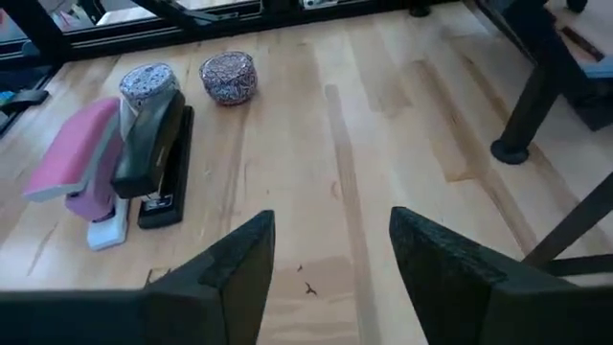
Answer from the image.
[request] With the camera turning rightward, would whatever is at the centre of the current view leave the shot earlier or later than the black stapler located at (x=149, y=178)?
[reply] later
[request] Which word, left or right, makes 'the pink stapler located at (x=73, y=172) is not to the ___ of the gripper' false from the camera's view?
[reply] left
